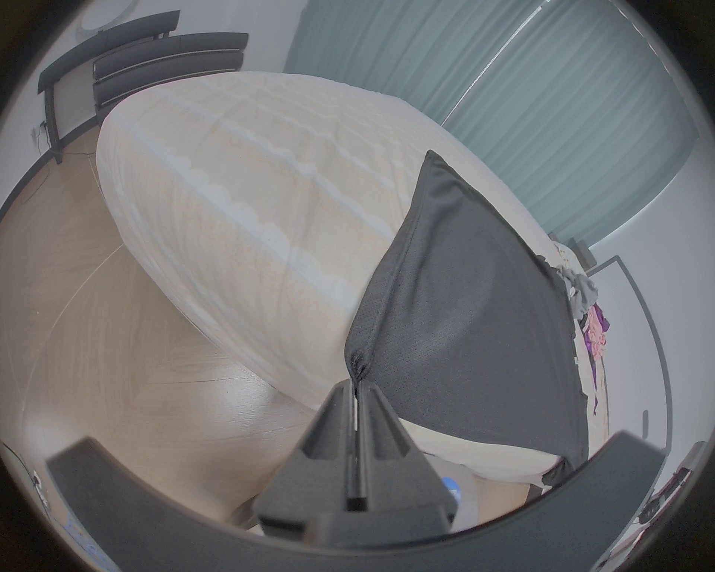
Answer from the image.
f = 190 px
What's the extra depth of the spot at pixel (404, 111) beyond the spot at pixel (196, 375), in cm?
By about 26.7 centimeters.
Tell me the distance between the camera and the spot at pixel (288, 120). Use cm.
Around 19.3 centimeters.
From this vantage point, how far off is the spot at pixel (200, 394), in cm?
Somewhere near 34.3 centimeters.
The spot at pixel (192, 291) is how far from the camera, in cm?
I'd say 15.4 centimeters.
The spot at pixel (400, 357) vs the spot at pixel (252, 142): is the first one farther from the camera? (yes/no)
no
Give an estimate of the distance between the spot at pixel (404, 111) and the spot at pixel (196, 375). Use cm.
I get 114.6 centimeters.
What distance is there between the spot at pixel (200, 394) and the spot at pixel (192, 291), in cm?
Estimated: 37.5 centimeters.
